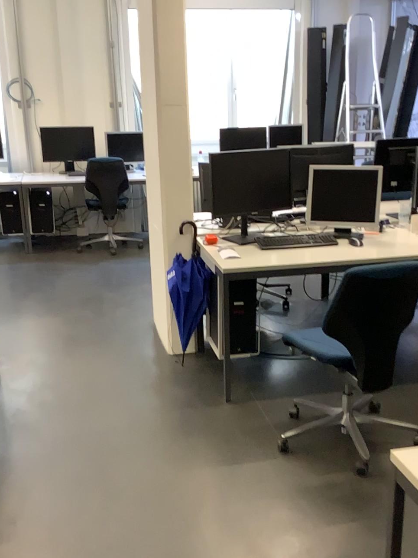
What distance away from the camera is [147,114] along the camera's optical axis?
3.95 metres

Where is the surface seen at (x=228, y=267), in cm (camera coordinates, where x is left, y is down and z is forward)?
(-10, -6, 355)

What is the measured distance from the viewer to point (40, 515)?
8.67 feet

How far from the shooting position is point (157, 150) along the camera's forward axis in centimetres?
398

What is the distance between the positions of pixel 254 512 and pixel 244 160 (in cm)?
209

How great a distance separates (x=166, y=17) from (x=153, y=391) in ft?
6.64

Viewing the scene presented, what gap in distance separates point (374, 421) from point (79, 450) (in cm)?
142

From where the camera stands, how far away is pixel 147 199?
414cm

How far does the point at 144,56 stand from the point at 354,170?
1348 mm

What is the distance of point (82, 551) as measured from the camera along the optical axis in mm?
2423

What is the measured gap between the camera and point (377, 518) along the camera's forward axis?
2556 mm

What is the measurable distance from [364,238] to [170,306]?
123 centimetres

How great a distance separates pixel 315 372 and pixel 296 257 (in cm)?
73

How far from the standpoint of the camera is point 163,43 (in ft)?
12.6

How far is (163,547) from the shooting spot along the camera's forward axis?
243cm

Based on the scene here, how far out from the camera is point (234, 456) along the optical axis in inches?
121

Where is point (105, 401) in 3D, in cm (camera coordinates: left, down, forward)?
(55, 65, 366)

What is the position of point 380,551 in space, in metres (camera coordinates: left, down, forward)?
(-0.61, 0.96, 2.37)
